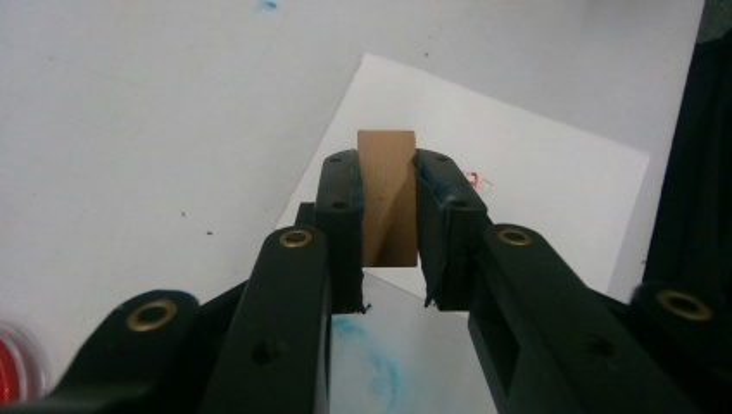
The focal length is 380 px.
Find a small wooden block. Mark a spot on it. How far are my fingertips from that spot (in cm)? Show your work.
Where the fingertips would meet: pixel (382, 191), depth ≈ 10.8 cm
Small wooden block: pixel (387, 195), depth ≈ 9.8 cm
Ahead = object depth − fingertip depth = 9.8 − 10.8 = -1.0 cm
Right of the fingertips ≈ 0.1 cm
Down from the fingertips ≈ 0.2 cm
Distance = √(ahead² + right² + down²) = √((-1.0)² + 0.1² + 0.2²) = 1.0 cm
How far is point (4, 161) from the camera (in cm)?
21.1
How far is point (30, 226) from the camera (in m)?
0.20
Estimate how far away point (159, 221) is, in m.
0.19
